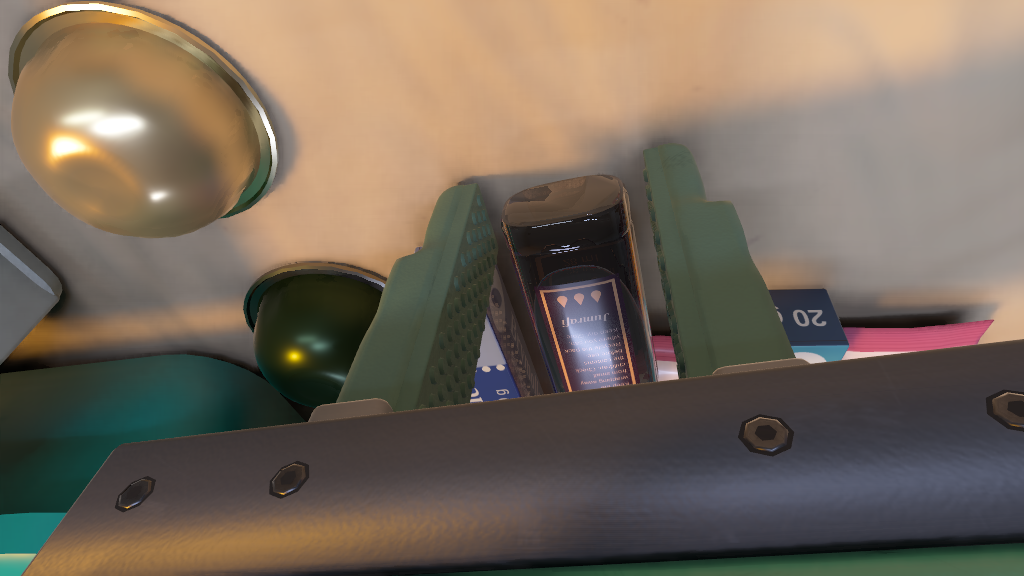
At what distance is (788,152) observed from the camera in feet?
0.472

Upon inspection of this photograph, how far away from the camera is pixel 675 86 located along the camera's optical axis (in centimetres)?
13.2

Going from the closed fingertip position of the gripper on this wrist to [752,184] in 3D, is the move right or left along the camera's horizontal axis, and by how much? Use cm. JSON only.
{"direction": "right", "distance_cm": 4.6}

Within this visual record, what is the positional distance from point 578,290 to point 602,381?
3.1 cm

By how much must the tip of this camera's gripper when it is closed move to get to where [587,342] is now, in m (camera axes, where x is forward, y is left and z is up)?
(0.004, -0.006, -0.035)

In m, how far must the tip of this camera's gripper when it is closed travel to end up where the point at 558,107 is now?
0.024

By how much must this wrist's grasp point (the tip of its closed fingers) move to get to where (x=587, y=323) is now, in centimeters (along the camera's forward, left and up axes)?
(0.0, -0.5, -3.0)

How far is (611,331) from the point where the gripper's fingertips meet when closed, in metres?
0.034

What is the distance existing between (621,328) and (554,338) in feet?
0.056

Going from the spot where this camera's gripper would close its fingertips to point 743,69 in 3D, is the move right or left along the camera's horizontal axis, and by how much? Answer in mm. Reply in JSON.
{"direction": "right", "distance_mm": 36}

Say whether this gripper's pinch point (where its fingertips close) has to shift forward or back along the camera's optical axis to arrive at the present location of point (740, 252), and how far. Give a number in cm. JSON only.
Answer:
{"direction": "back", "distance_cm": 5.0}

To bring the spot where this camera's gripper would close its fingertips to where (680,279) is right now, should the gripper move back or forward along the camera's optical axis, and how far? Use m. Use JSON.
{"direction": "back", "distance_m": 0.051}

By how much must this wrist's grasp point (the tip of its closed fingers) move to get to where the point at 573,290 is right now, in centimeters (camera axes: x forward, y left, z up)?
(-0.6, -0.1, -2.2)

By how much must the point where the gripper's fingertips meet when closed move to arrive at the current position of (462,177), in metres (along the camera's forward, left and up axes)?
(0.002, 0.026, 0.006)

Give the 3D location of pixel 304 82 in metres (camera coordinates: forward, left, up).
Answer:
(0.134, 0.046, 0.045)

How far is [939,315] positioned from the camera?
18.6cm

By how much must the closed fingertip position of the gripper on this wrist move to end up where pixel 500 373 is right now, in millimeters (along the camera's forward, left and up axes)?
(22, 17, -46)

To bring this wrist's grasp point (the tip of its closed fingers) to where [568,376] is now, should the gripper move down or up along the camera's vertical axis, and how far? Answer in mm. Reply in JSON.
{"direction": "down", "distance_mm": 45}

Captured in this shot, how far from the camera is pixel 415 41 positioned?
12.6 cm
